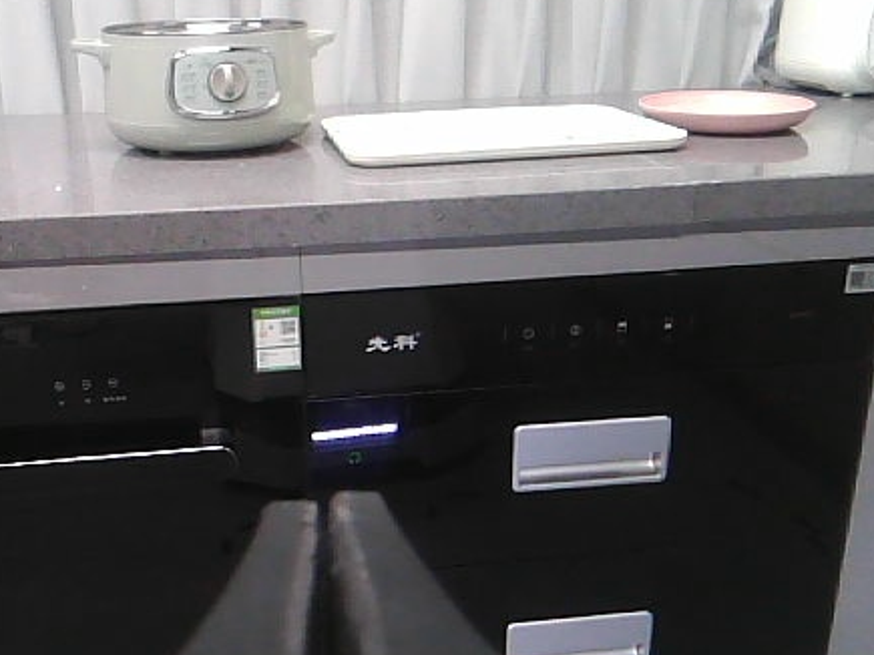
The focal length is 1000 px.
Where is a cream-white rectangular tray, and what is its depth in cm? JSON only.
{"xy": [529, 129], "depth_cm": 120.1}
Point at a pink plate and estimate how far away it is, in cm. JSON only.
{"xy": [722, 109], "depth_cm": 123.8}
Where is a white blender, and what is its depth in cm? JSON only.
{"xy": [872, 23], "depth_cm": 133.5}
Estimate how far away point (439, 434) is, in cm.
100.2
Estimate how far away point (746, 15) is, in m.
1.535
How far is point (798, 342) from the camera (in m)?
1.013
